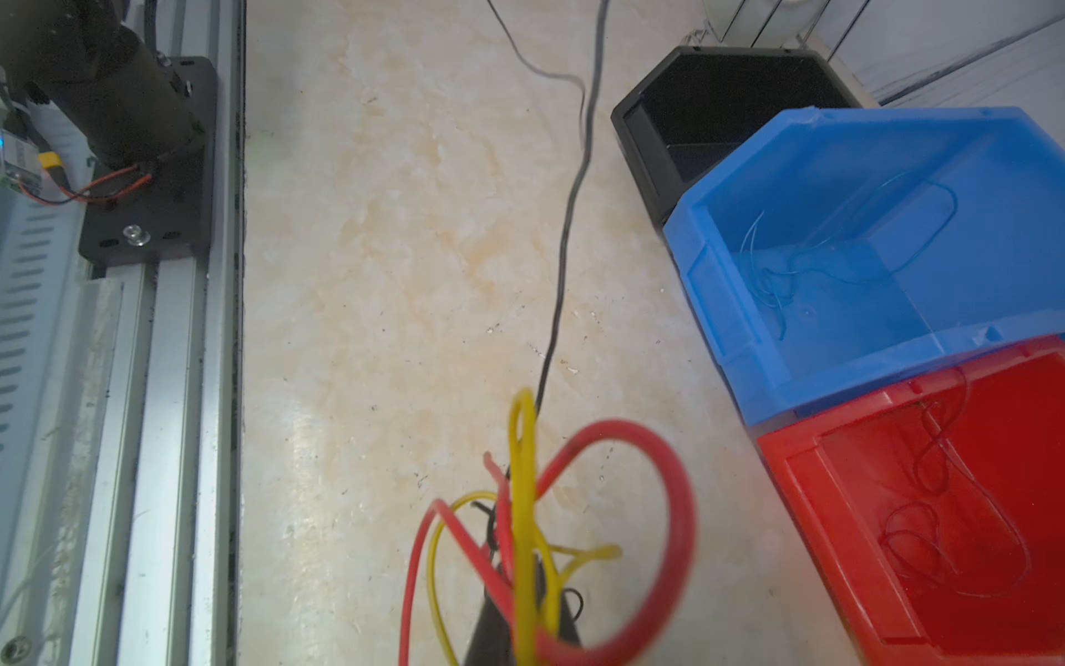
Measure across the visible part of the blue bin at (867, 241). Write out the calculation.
Real span ≈ 15.3 cm
Edge pixels: (837, 109), (922, 372)
Span in the image = sqrt((922 - 837)^2 + (372 - 109)^2) = 276 px
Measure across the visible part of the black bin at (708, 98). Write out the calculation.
Real span ≈ 17.7 cm
Edge pixels: (628, 164), (809, 50)
Span in the image = sqrt((809 - 628)^2 + (164 - 50)^2) = 214 px
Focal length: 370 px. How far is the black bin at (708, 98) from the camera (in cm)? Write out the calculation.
Distance from the camera = focal length * real span / span in the image = 370 * 17.7 / 214 = 30.6 cm
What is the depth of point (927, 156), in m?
0.263
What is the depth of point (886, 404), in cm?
18.9
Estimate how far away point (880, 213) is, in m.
0.311
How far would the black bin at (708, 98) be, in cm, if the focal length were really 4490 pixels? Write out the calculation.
Distance from the camera = focal length * real span / span in the image = 4490 * 17.7 / 214 = 371.4 cm
